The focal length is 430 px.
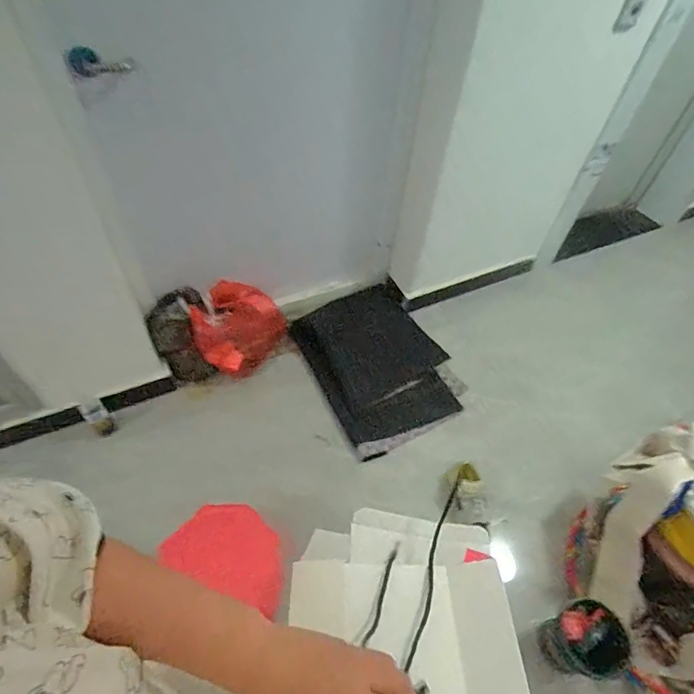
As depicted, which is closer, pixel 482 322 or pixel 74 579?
pixel 74 579

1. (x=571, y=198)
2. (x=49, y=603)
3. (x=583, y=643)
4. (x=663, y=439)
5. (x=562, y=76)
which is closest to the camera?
(x=49, y=603)

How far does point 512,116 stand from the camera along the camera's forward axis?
1.517 m

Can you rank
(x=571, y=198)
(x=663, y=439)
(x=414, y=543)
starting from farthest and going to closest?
(x=571, y=198)
(x=663, y=439)
(x=414, y=543)

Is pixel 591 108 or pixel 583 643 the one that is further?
pixel 591 108

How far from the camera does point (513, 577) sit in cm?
138.5

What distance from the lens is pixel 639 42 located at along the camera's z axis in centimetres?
140.7

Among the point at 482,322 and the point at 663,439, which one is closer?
the point at 663,439

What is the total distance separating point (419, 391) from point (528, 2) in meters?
1.263

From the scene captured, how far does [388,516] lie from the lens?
1.813ft

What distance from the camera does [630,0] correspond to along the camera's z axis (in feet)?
4.218

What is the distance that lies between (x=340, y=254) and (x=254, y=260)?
0.377 metres

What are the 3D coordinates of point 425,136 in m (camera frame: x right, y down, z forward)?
(0.264, -0.712, 1.447)

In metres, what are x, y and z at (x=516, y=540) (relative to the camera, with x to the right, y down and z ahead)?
(0.562, 0.645, 1.423)

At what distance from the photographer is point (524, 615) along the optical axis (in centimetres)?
134.3

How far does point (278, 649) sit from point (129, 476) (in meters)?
1.380

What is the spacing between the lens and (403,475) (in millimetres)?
1483

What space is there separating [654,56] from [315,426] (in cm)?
176.7

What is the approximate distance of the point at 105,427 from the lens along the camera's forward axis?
1543mm

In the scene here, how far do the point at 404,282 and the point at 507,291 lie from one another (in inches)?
22.21

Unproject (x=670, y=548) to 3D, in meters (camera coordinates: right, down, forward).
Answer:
(0.835, 0.520, 1.106)

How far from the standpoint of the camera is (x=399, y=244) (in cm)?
181.3

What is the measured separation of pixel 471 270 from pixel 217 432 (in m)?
1.309
